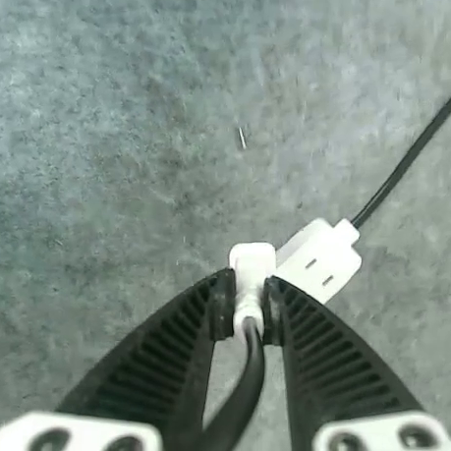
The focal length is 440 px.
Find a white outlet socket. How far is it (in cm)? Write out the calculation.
Position in the image: (321, 262)
Edge pixels: (297, 233), (346, 282)
Size in pixels = sqrt((346 - 297)**2 + (282 - 233)**2) = 69 px
Actual size ~ 3.3 cm
Distance = focal length * actual size / size in pixels = 440 * 3.3 / 69 = 21.0 cm
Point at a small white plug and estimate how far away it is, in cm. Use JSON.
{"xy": [251, 259], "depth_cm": 14.8}
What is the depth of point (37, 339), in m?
0.21
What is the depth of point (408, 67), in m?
0.21
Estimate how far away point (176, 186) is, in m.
0.20
